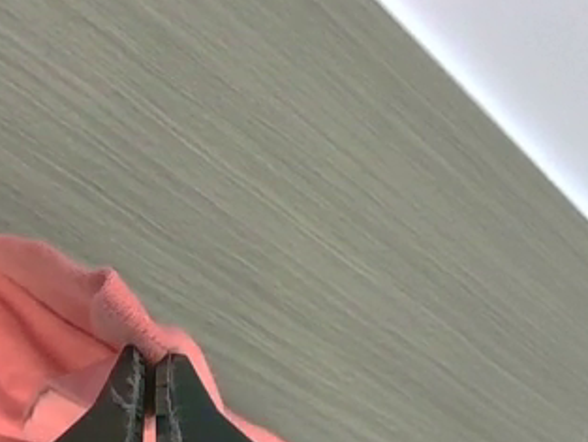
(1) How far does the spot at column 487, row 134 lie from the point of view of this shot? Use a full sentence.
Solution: The range from the camera to the spot at column 487, row 134 is 72.7 centimetres.
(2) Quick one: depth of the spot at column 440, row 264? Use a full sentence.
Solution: The spot at column 440, row 264 lies at roughly 66.6 centimetres from the camera.
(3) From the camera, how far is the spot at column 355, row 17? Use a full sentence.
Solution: The camera sees the spot at column 355, row 17 at a depth of 62.8 centimetres.
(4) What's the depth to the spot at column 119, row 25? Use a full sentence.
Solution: The distance between the camera and the spot at column 119, row 25 comes out to 48.3 centimetres.
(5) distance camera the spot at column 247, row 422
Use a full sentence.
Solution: Seen from the camera, the spot at column 247, row 422 lies at a depth of 51.5 centimetres.
